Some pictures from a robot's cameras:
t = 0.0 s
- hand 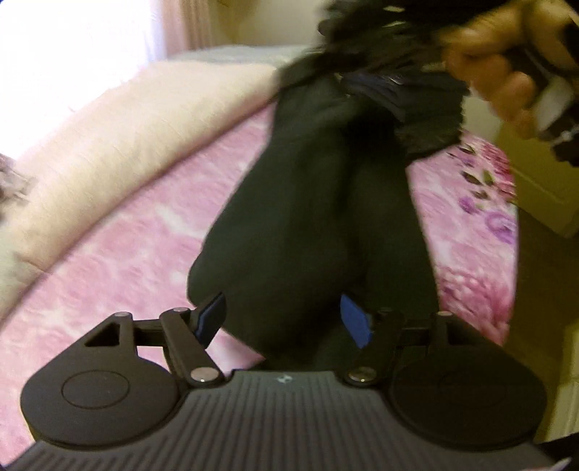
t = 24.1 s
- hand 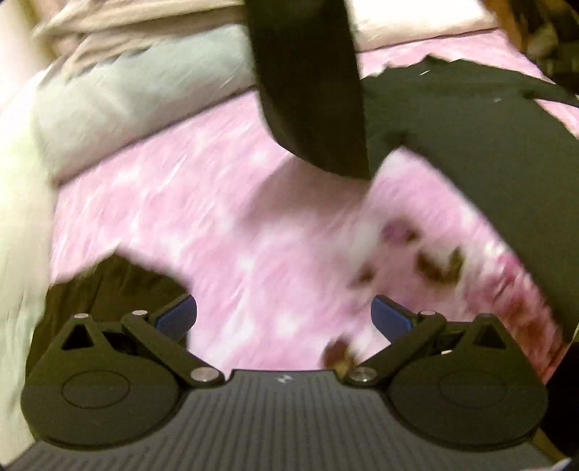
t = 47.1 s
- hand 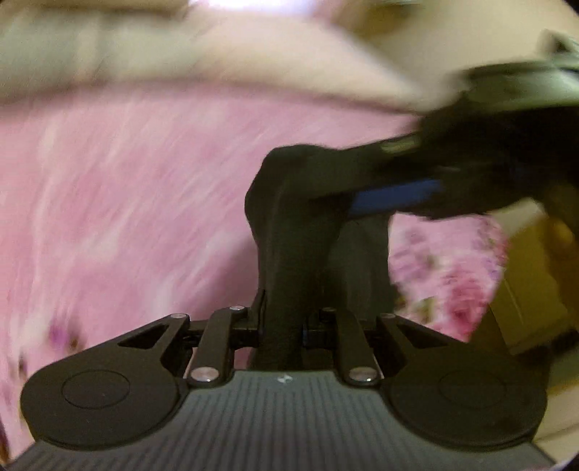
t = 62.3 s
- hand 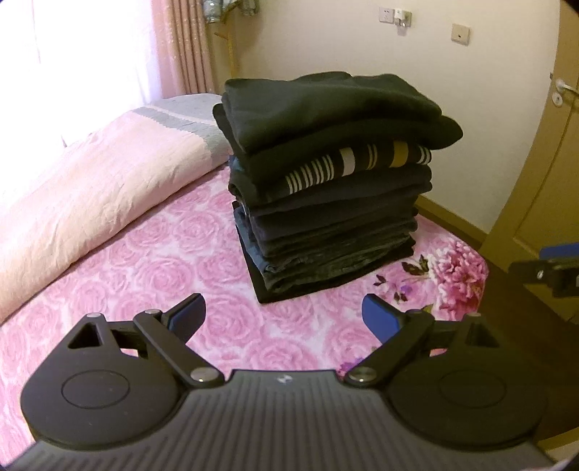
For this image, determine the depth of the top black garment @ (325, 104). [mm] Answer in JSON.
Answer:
{"value_mm": 268}
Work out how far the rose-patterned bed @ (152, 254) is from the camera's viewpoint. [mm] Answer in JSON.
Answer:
{"value_mm": 515}
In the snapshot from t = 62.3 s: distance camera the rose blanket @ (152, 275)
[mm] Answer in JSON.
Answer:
{"value_mm": 481}
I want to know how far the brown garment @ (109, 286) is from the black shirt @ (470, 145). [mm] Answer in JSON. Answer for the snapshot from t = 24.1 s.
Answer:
{"value_mm": 640}
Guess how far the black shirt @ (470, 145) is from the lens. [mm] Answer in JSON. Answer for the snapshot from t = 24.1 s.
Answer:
{"value_mm": 372}
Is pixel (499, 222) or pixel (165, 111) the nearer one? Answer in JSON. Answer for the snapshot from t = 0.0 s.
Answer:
{"value": "pixel (499, 222)"}
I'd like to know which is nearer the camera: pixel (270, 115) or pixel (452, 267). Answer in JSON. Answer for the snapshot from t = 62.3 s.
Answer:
{"value": "pixel (270, 115)"}
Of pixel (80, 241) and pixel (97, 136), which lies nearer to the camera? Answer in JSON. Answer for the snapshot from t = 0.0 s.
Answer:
{"value": "pixel (80, 241)"}
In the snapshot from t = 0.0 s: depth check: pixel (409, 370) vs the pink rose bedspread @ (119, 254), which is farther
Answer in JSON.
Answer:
{"value": "pink rose bedspread @ (119, 254)"}
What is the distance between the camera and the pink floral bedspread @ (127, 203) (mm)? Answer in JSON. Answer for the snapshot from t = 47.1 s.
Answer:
{"value_mm": 306}
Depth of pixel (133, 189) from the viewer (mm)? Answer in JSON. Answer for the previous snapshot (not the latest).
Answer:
{"value_mm": 321}
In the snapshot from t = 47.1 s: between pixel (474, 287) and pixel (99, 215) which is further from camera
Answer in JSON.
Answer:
{"value": "pixel (474, 287)"}
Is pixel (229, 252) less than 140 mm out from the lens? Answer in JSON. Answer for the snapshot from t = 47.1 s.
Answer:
{"value": false}
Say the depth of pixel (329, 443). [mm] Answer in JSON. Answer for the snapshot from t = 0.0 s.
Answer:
{"value_mm": 41}
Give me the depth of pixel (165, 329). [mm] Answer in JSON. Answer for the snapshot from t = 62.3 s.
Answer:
{"value_mm": 83}
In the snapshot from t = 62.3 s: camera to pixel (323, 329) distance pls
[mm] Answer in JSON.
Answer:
{"value_mm": 407}
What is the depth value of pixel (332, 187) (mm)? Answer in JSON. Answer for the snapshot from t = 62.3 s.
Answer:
{"value_mm": 329}
